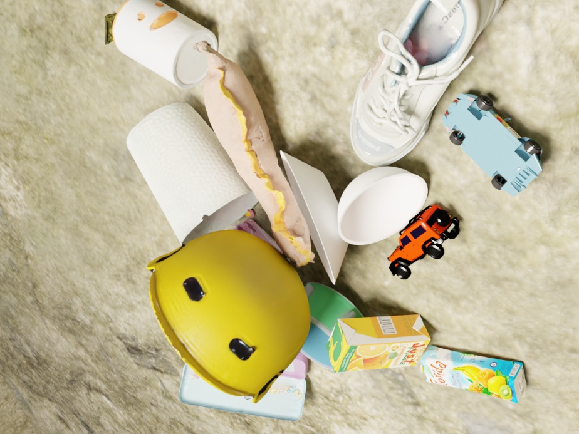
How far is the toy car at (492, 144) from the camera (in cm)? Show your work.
Edges: (452, 101), (532, 180)
Actual span ≈ 10.9 cm
Apparent span = √((532 − 452)² + (180 − 101)²) = 112 px
Focal length ≈ 570 px
Depth = focal length × actual span ÷ apparent span = 570 × 10.9 ÷ 112 = 55.5 cm
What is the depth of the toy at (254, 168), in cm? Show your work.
Edges: (205, 42), (294, 262)
Actual span ≈ 28.3 cm
Apparent span = √((294 − 205)² + (262 − 42)²) = 237 px
Depth = focal length × actual span ÷ apparent span = 570 × 28.3 ÷ 237 = 68.1 cm
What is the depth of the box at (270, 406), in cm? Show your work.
Edges: (180, 380), (306, 388)
Actual span ≈ 21.0 cm
Apparent span = √((306 − 180)² + (388 − 380)²) = 126 px
Depth = focal length × actual span ÷ apparent span = 570 × 21.0 ÷ 126 = 95.0 cm
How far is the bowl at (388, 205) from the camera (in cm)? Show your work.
Edges: (338, 205), (424, 205)
Actual span ≈ 9.6 cm
Apparent span = 424 − 338 = 86 px
Depth = focal length × actual span ÷ apparent span = 570 × 9.6 ÷ 86 = 63.6 cm
